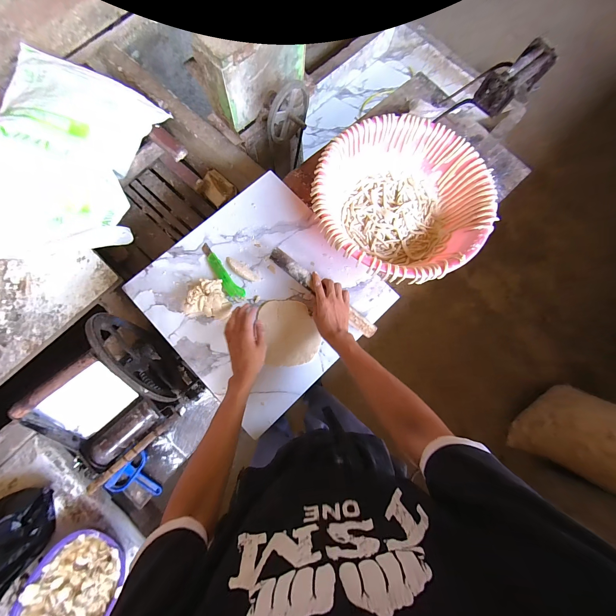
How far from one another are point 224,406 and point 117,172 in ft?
2.967

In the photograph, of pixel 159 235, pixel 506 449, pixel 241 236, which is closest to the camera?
pixel 241 236

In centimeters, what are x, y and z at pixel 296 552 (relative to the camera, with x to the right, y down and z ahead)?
(-1.2, 25.0, 26.7)

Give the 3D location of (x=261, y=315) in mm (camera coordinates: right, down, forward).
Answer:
(-115, 19, 644)

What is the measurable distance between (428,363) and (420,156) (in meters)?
1.375

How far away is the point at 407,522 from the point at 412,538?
1.6 cm

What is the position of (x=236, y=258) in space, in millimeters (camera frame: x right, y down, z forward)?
(-185, -127, 669)

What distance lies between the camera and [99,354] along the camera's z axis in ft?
1.619

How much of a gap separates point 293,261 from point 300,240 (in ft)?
0.337

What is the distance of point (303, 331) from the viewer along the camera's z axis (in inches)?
25.20

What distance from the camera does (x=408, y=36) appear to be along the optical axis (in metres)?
1.845

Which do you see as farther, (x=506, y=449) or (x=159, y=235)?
(x=506, y=449)

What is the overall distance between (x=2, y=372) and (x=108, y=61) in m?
1.234

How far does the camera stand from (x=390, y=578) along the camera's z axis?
22.3 centimetres

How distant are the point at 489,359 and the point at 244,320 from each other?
1583 mm

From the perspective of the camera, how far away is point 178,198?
3.691 feet

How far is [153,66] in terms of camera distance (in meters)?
1.252

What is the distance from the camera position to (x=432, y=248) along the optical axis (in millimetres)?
703

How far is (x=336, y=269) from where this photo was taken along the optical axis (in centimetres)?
68.2

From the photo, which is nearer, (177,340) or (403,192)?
(177,340)

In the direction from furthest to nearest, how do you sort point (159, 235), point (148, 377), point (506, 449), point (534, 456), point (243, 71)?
point (506, 449) > point (534, 456) > point (159, 235) > point (243, 71) > point (148, 377)

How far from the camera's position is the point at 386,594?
0.687ft
